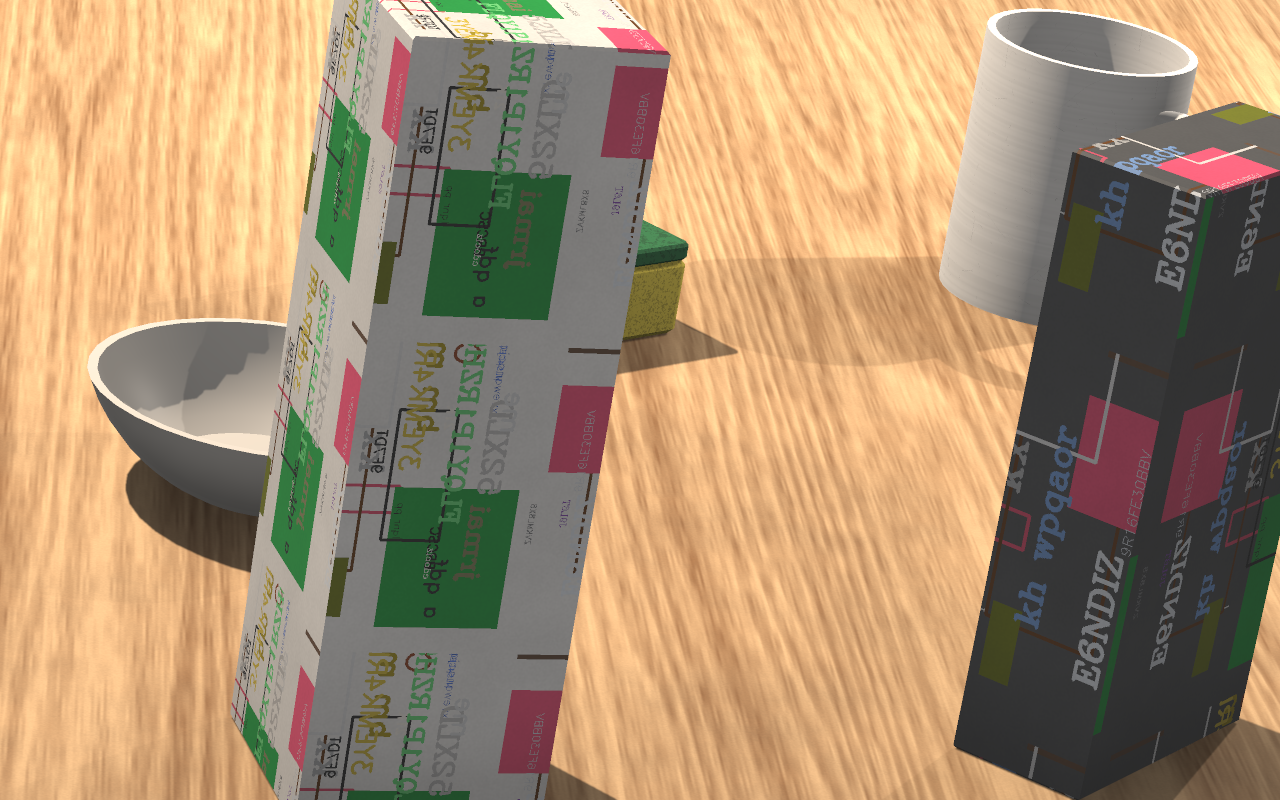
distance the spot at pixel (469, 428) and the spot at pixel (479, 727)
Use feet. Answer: 0.3
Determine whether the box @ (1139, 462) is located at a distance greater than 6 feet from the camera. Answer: no
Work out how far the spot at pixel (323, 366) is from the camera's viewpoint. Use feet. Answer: 4.1
